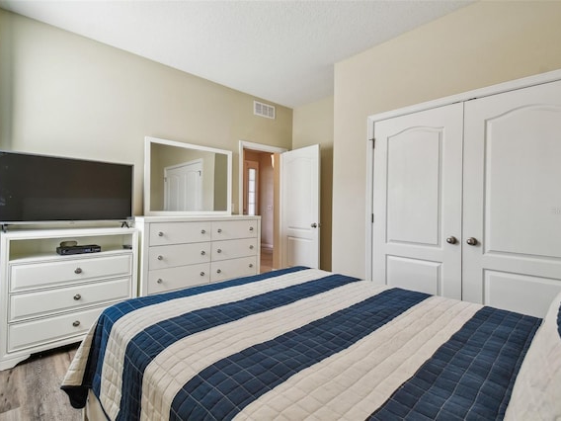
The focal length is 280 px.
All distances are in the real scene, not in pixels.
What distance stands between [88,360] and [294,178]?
3.26 m

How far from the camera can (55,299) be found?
2.09 metres

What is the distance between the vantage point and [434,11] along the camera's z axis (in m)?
2.29

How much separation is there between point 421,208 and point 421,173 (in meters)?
0.30

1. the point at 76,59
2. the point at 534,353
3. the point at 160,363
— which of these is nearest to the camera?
the point at 534,353

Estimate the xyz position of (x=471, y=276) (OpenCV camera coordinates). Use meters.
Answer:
(1.46, 0.50, 2.21)

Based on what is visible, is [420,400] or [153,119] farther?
[153,119]

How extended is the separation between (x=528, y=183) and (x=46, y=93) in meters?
3.85

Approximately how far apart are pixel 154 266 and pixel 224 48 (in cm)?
224

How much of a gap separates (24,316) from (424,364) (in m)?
2.56

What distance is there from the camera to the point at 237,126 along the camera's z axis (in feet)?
12.6

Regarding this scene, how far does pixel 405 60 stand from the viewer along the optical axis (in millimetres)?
2568

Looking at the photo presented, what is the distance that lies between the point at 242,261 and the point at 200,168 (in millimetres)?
1244

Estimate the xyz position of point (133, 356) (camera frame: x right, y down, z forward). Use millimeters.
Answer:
(-488, 484, 918)

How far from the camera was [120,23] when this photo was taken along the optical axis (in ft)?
7.84

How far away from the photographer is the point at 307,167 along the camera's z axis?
12.9 ft

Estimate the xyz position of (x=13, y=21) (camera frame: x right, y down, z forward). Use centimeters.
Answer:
(-220, -155, 224)

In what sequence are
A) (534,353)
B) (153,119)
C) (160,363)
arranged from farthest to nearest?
(153,119)
(160,363)
(534,353)

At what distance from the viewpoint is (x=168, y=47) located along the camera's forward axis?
278 cm

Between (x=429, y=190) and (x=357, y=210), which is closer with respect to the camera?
(x=429, y=190)

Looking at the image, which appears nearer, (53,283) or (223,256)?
(53,283)

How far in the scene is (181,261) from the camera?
2790mm

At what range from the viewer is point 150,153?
9.81 ft
